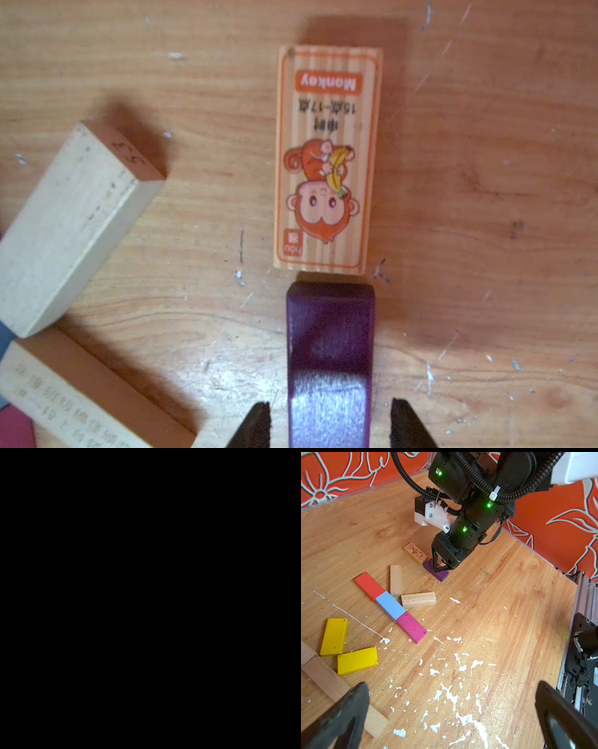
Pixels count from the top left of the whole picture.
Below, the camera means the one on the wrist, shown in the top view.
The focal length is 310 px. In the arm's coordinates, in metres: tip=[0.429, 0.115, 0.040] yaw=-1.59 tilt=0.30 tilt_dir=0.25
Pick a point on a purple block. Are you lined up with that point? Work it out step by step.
Purple block: at (329, 370)
Going straight down, the gripper lands at: (334, 413)
Gap right in the picture ≈ -0.001 m
Gap up in the picture ≈ 0.015 m
Picture right, in the arm's axes = (cos(yaw), sin(yaw)) = (cos(-1.59), sin(-1.59)) = (-0.019, -1.000)
Picture up, in the arm's axes = (-sin(yaw), cos(yaw)) = (1.000, -0.019)
Move = gap right × picture right + gap up × picture up = -0.001 × (-0.019, -1.000) + 0.015 × (1.000, -0.019) = (0.015, 0.001) m
Goal = tip + move = (0.429, 0.115) + (0.015, 0.001) = (0.444, 0.116) m
Distance to move = √(0.015² + 0.001²) = 0.015 m
Lined up (within 0.02 m)? 0.015 < 0.02, so yes
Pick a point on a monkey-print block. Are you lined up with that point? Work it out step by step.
Monkey-print block: at (327, 158)
Going straight down, the gripper lands at: (334, 413)
Gap right in the picture ≈ -0.002 m
Gap up in the picture ≈ 0.075 m
Picture right, in the arm's axes = (cos(yaw), sin(yaw)) = (cos(-1.59), sin(-1.59)) = (-0.019, -1.000)
Picture up, in the arm's axes = (-sin(yaw), cos(yaw)) = (1.000, -0.019)
Move = gap right × picture right + gap up × picture up = -0.002 × (-0.019, -1.000) + 0.075 × (1.000, -0.019) = (0.075, 0.001) m
Goal = tip + move = (0.429, 0.115) + (0.075, 0.001) = (0.504, 0.116) m
Distance to move = √(0.075² + 0.001²) = 0.075 m
Lined up (within 0.02 m)? 0.075 ≥ 0.02, so no
